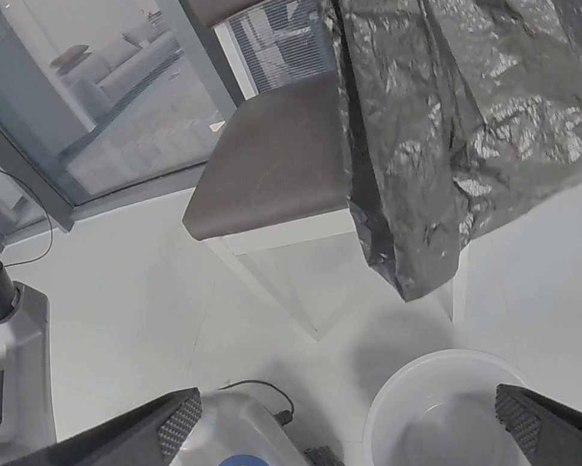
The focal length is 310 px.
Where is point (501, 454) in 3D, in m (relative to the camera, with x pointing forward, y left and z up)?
(0.375, -0.338, -0.376)

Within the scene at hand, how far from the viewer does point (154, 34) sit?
0.900 m

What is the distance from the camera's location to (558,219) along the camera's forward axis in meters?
0.606

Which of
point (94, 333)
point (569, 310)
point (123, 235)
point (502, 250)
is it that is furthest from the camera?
point (123, 235)

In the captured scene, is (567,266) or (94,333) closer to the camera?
(567,266)

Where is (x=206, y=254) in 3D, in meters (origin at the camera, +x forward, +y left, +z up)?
(1.072, 0.293, -0.072)

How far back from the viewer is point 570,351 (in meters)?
0.430

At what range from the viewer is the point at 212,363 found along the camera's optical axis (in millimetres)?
785

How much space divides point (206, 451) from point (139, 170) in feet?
4.509

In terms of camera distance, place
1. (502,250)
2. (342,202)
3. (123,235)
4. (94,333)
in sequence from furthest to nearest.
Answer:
(123,235)
(94,333)
(502,250)
(342,202)

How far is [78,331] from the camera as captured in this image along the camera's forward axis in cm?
113.0

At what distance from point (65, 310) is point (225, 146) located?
1316mm

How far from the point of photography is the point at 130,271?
3.986ft

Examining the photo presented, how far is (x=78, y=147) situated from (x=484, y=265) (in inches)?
69.70

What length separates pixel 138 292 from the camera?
1.102m

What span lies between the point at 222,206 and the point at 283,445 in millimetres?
333

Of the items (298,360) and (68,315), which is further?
(68,315)

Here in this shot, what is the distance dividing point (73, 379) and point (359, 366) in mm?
1030

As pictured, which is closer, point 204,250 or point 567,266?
point 567,266

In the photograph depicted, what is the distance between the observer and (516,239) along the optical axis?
63.2 centimetres

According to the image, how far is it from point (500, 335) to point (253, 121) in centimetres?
62.3

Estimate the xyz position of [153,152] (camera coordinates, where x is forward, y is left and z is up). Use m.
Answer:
(1.346, 0.620, 0.354)

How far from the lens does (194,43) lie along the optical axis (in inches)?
31.13
